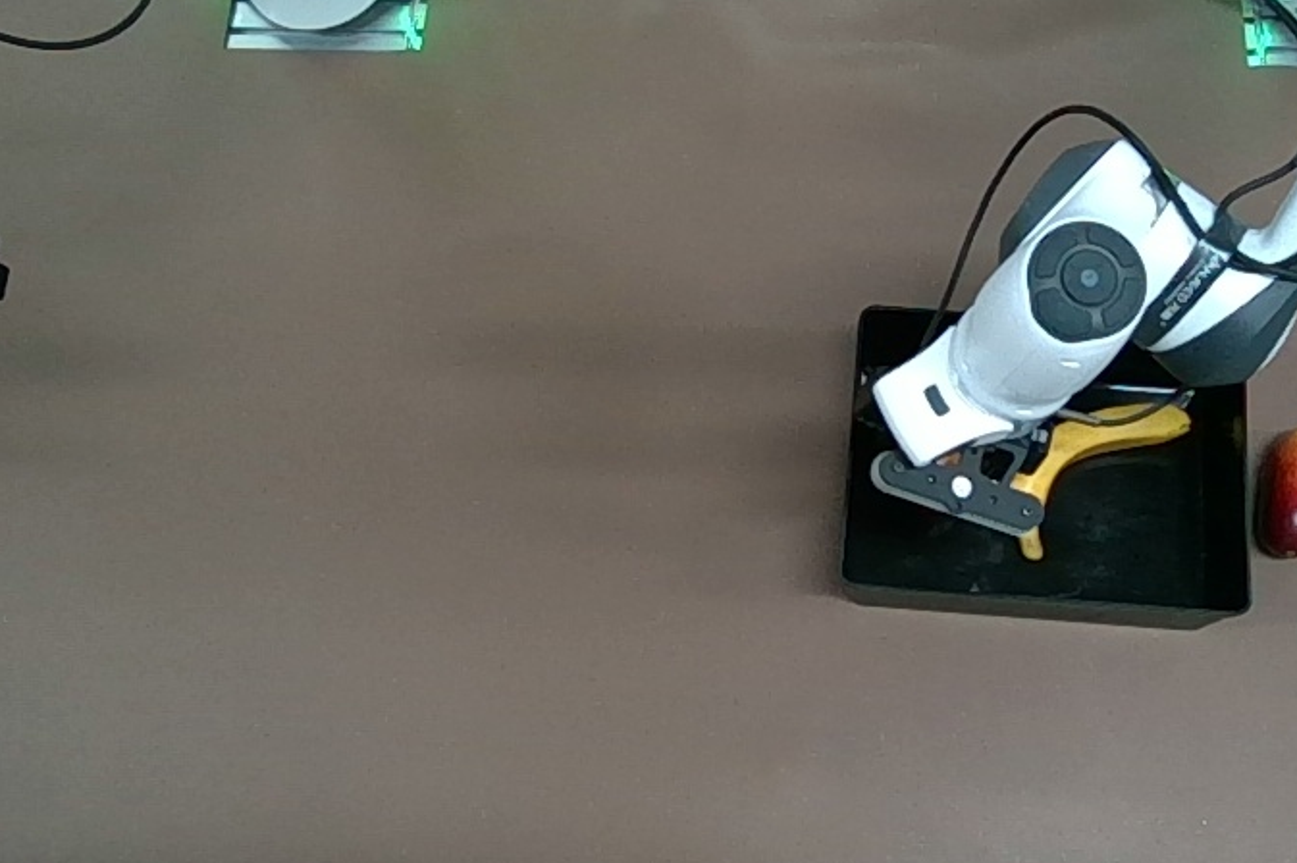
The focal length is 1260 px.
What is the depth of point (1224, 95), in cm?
123.8
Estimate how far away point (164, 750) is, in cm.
103.7
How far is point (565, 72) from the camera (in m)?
1.251
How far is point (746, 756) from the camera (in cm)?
103.9
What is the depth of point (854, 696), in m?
1.055
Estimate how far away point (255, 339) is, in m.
1.163
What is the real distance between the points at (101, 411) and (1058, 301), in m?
0.901
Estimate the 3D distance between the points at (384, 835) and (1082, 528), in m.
0.634
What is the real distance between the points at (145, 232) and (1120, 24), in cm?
97.3
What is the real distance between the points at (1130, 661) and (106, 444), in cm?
92.1
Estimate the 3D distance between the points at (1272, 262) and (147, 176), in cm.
104.3
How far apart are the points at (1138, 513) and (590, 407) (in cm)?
49.7
